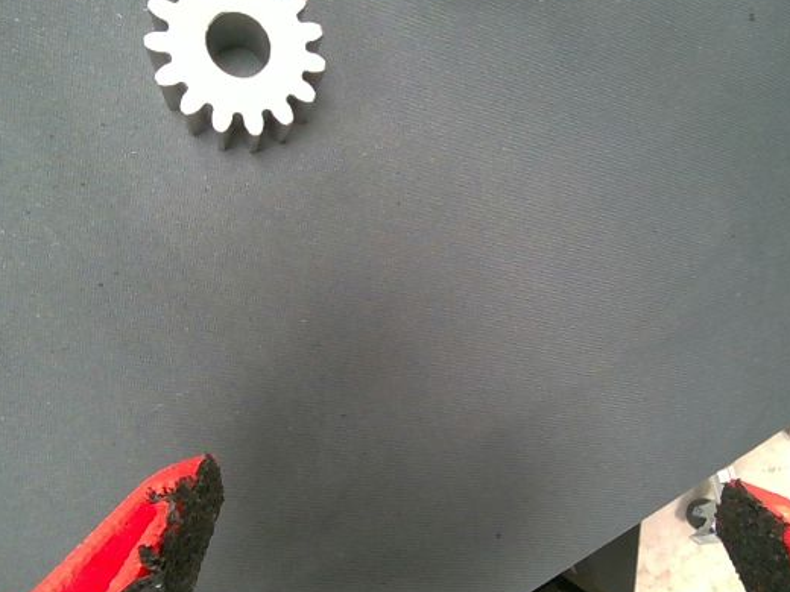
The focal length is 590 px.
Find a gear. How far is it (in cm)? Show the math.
Pixel: (216, 14)
Edge pixels: (155, 63), (324, 63)
Size in pixels = 324 - 155 = 169 px
Physical size ≈ 4.0 cm
Depth = focal length * physical size / size in pixels = 590 * 4.0 / 169 = 14.0 cm
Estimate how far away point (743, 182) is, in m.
0.213
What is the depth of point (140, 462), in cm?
16.6
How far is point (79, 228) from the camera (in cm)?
15.4
